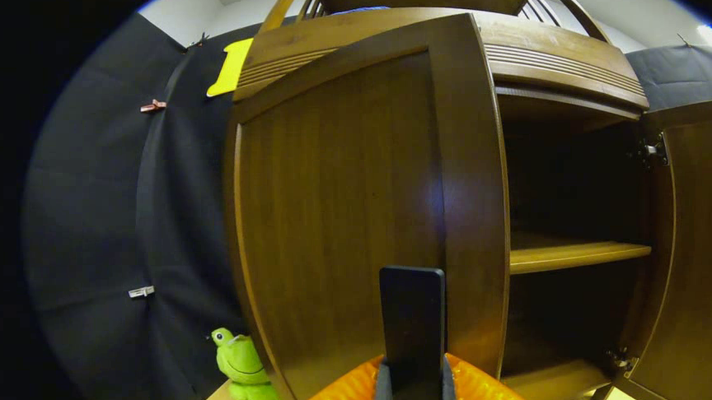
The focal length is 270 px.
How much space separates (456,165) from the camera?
132 millimetres

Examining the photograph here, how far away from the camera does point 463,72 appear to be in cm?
12.5

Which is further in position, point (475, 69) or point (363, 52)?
point (363, 52)

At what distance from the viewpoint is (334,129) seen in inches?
7.39

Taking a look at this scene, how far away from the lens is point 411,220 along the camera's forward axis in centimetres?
15.2

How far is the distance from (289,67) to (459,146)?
0.824 feet

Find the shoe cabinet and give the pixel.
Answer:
[412,26]

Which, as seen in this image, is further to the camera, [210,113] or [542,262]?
[210,113]

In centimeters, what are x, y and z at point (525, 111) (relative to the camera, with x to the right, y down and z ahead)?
(23.3, -15.9, 30.7)

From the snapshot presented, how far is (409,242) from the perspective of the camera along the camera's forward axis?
152 millimetres

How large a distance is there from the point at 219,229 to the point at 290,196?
60.8 cm

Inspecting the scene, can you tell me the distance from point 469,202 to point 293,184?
140mm

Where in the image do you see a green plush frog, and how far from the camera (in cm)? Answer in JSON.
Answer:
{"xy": [245, 372], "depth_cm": 36.0}

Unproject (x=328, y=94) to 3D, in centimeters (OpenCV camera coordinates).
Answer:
(-2.5, -9.4, 19.2)

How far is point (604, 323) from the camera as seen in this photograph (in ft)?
0.817

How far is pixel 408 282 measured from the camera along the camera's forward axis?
11.1 centimetres

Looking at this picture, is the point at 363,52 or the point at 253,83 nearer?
the point at 363,52

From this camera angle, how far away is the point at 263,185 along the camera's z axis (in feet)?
0.792

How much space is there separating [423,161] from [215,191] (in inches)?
28.65
